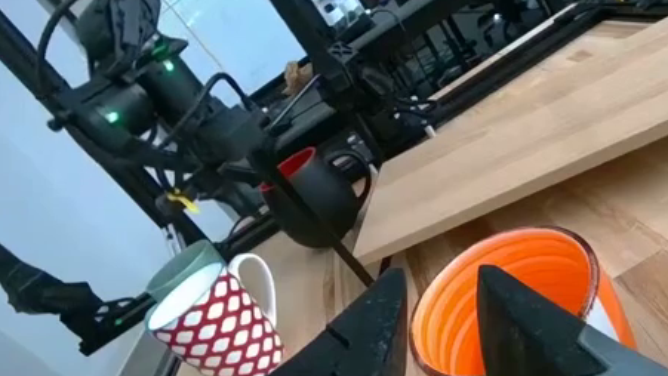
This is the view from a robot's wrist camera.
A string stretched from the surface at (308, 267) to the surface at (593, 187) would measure 35.2 cm.
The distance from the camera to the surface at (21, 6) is 301.8 cm.
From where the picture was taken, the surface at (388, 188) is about 53.3 cm away.
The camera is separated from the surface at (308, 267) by 61.0 cm.
